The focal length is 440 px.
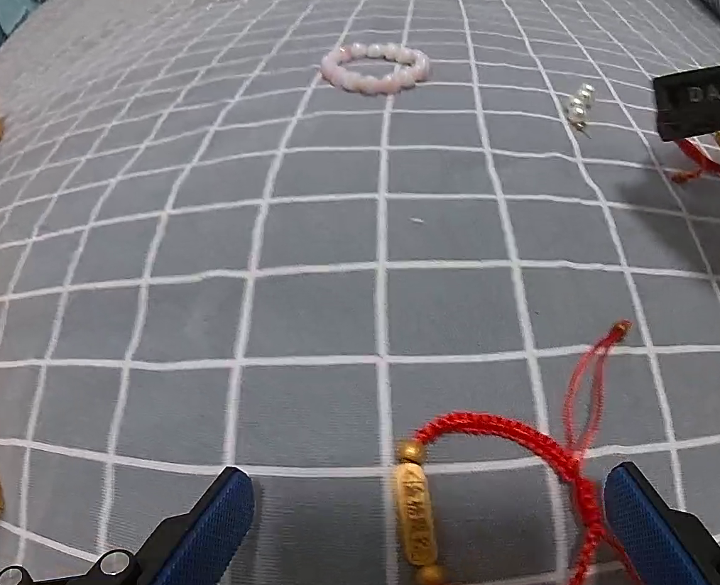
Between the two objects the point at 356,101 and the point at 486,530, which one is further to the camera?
the point at 356,101

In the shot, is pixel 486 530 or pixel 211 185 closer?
pixel 486 530

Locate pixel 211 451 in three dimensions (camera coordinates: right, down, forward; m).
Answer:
(-0.049, 0.049, 0.129)

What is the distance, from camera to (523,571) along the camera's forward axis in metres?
0.098

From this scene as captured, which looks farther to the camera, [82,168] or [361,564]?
[82,168]

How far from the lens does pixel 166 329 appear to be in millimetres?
157

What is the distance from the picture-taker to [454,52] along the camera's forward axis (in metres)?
0.280

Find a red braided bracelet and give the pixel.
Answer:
[503, 527]

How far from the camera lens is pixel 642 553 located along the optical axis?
7.0 centimetres

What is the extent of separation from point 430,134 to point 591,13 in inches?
14.64

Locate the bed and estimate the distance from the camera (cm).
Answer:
[304,228], 17.5 cm

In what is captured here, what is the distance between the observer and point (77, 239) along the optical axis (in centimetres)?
19.2

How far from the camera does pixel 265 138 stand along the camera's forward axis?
0.718 feet

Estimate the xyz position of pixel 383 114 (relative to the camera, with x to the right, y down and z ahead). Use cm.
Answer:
(1.0, -9.7, 22.5)

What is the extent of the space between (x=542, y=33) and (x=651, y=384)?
1.096 ft

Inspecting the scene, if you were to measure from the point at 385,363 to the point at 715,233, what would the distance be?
17.8cm

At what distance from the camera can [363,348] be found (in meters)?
0.144

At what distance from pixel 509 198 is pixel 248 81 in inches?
7.90

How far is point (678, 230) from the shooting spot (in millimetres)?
166
